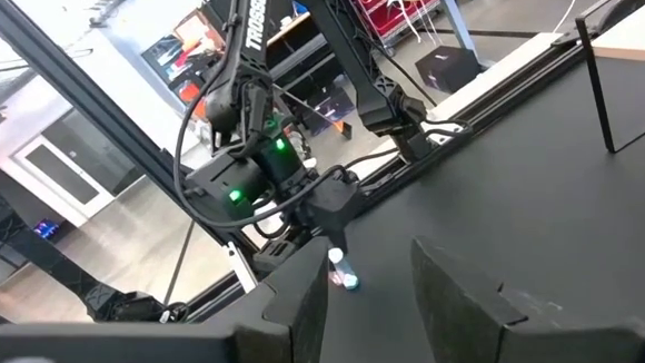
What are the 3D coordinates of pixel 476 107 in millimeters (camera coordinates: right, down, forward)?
(282, -135, 650)

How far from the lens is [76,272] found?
2.003 feet

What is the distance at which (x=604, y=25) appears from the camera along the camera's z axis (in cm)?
58.7

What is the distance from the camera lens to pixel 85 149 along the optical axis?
194.21 inches

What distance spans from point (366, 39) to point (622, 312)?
1.552 ft

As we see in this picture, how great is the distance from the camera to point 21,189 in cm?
477.7

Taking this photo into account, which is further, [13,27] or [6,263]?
[6,263]

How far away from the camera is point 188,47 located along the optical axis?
2.836m

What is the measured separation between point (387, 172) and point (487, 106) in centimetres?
21.4

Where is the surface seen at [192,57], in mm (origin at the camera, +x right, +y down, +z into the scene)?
(-855, -820, 2411)

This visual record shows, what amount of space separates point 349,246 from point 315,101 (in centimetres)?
333.5

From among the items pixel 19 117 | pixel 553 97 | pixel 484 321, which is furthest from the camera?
pixel 19 117

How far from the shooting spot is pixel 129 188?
543.5cm

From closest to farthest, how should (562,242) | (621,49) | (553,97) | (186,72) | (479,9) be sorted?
(621,49) → (562,242) → (553,97) → (186,72) → (479,9)

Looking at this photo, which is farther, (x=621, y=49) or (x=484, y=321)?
(x=621, y=49)

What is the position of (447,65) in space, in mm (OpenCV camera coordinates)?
(914, -847, 2597)

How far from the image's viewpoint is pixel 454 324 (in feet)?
0.242

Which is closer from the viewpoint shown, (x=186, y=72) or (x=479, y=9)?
(x=186, y=72)

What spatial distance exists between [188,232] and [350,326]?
343.3 centimetres

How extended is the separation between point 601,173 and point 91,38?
17.300 feet

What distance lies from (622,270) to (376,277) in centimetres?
27.5

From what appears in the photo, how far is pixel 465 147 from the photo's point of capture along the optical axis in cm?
60.6

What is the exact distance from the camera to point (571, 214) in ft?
1.296
